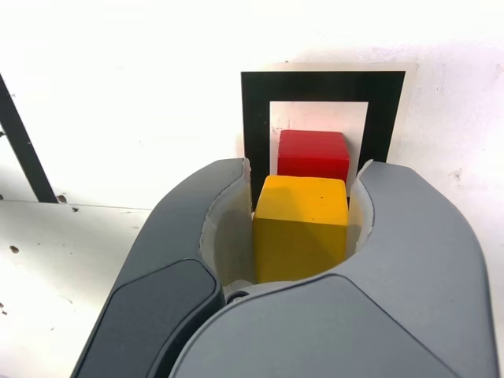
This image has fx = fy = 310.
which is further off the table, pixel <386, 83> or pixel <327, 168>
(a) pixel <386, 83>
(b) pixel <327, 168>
(b)
